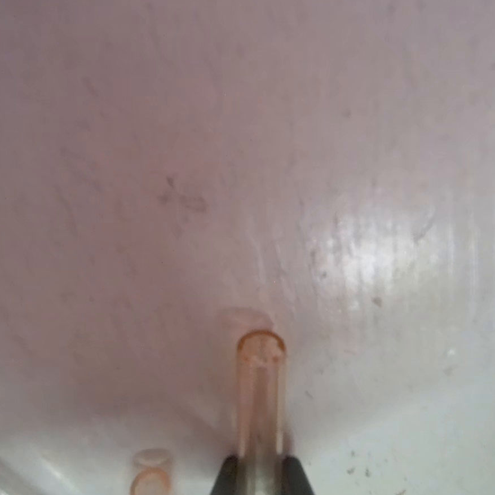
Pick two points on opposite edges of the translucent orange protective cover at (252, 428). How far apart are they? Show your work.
Real span ≈ 1.1 cm
Opposite edges: (236, 428), (283, 428)
Span in pixels = 283 - 236 = 47 px
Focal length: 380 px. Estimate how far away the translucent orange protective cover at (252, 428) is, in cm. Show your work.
Depth = focal length · real span / span in pixels = 380 · 1.1 / 47 = 8.9 cm
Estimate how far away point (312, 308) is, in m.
0.08
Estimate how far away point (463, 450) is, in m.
0.10
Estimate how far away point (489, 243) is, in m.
0.07
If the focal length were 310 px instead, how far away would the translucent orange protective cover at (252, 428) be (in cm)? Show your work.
Depth = focal length · real span / span in pixels = 310 · 1.1 / 47 = 7.3 cm
